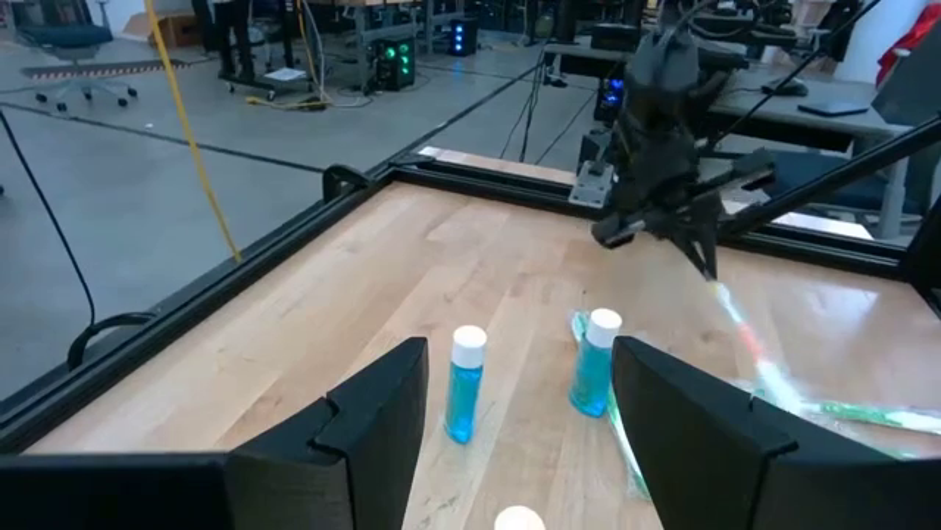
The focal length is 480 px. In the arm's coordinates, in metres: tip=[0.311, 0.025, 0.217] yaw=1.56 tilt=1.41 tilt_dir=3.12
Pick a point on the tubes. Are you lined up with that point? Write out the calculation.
Tubes: at (466, 384)
Spot straight below the gripper: below the image
Offset right in the image ≈ -0.004 m
Offset up in the image ≈ 0.162 m
Image right, in the arm's axes = (cos(yaw), sin(yaw)) = (cos(1.56), sin(1.56)) = (0.011, 1.000)
Image up, in the arm's axes = (-sin(yaw), cos(yaw)) = (-1.000, 0.011)
Move = offset right × image right + offset up × image up = -0.004 × (0.011, 1.000) + 0.162 × (-1.000, 0.011) = (-0.162, -0.002) m
New position = tip + move = (0.311, 0.025) + (-0.162, -0.002) = (0.149, 0.023) m
Distance to move = √((-0.162)² + (-0.002)²) = 0.162 m
Lined up (within 0.02 m)? 0.162 ≥ 0.02, so no
